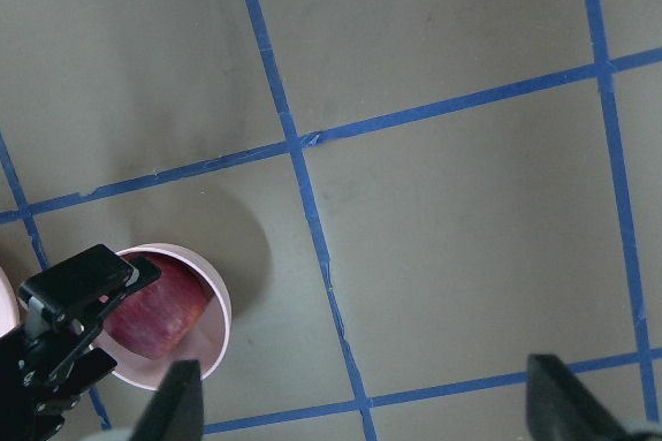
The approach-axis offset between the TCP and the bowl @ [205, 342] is 26.5 cm.
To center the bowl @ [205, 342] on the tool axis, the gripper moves 10.9 cm left and 10.4 cm down.
